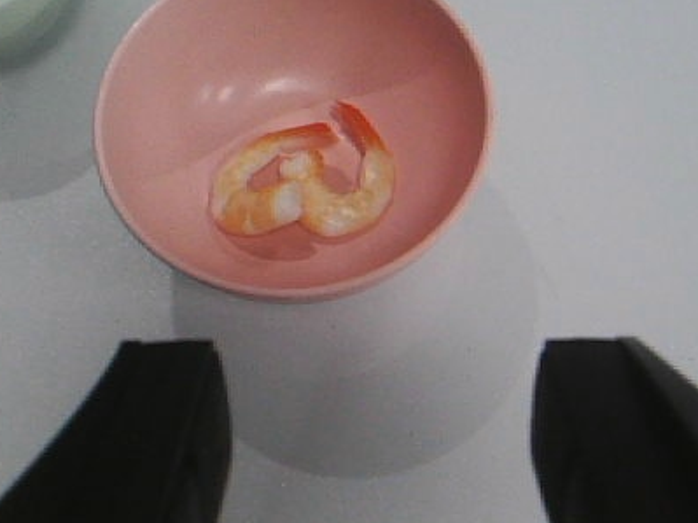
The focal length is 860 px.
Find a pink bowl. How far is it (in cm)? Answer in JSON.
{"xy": [247, 53], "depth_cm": 33.9}
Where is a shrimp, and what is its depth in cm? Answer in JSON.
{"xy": [247, 210], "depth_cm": 31.9}
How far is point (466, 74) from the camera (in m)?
0.306
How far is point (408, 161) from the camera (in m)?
0.330
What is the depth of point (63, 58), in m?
0.373
